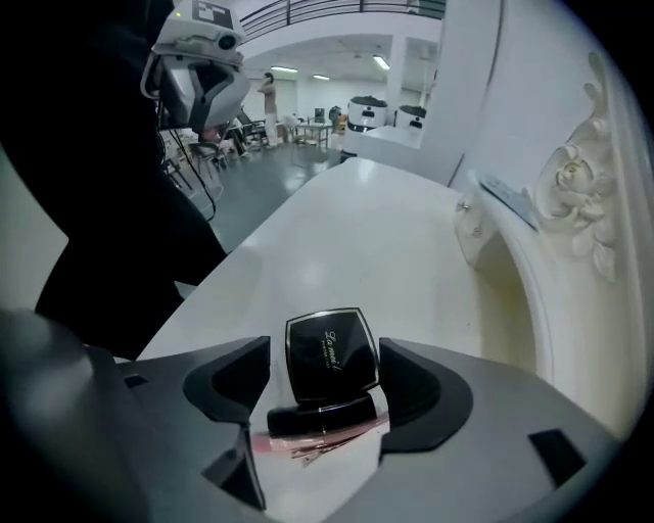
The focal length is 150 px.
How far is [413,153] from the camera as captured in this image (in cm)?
68.9

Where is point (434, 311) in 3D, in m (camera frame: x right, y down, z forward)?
(0.119, 0.053, 0.143)

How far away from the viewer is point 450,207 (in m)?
0.271

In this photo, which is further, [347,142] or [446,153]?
[347,142]

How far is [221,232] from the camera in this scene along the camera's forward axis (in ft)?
4.294

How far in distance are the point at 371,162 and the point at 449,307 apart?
16.44 inches

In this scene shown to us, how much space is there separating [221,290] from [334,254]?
13.7 centimetres

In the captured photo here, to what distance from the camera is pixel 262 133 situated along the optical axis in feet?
9.005

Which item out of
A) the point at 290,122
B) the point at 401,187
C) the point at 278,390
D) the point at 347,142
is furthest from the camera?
the point at 290,122

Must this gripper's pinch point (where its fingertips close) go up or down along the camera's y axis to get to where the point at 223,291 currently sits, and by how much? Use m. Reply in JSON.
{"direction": "up", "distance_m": 0.021}

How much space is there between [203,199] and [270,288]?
2371 mm

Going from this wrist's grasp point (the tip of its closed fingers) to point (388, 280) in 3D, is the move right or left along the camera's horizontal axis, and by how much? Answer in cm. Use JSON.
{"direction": "right", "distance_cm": 7.8}

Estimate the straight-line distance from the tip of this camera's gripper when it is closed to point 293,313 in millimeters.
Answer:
42

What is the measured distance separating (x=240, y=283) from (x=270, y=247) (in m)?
0.057

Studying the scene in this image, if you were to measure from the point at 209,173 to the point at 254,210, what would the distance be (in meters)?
1.411

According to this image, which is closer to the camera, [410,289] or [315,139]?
[410,289]

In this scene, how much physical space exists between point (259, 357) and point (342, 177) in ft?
1.144

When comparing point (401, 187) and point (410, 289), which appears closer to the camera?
point (410, 289)

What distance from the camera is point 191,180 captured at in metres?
1.834

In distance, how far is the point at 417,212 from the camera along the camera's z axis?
0.809ft

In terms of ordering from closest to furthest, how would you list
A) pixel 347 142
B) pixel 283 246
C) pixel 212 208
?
pixel 283 246
pixel 212 208
pixel 347 142

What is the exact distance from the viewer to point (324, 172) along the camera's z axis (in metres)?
0.329

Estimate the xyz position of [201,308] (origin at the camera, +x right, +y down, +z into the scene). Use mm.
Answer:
(-133, 50, 137)

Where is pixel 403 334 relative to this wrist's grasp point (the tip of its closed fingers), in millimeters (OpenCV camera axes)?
(81, 16, 24)

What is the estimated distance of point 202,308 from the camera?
0.137 m

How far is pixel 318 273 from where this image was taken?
0.552 feet

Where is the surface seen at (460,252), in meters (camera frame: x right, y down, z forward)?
(0.209, -0.015, 0.194)
